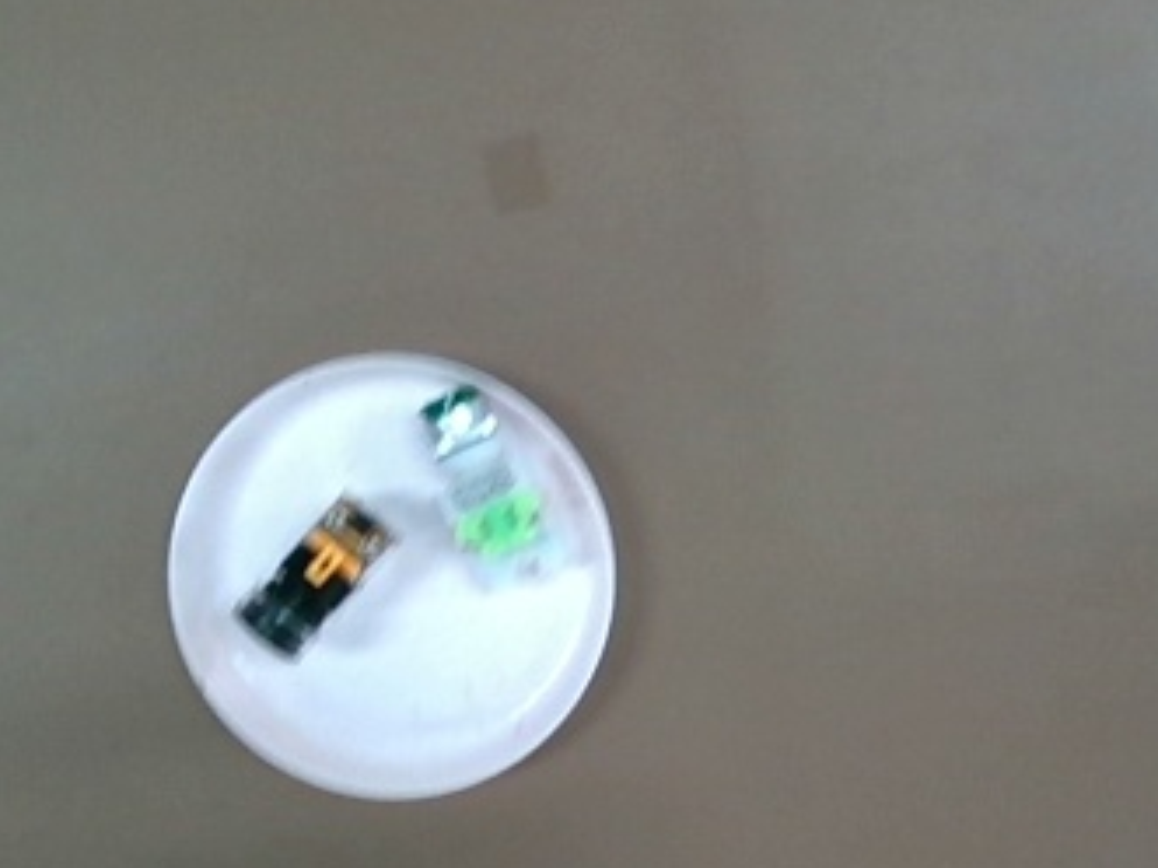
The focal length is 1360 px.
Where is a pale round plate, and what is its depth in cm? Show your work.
Position in the image: (435, 680)
Opposite edges: (169, 575), (613, 575)
Size in pixels = 613 - 169 = 444 px
Actual size ≈ 18.7 cm
Distance from the camera = focal length * actual size / size in pixels = 1360 * 18.7 / 444 = 57.3 cm
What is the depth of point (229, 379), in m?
0.575
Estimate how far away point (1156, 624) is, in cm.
59.5
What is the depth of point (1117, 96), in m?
0.572
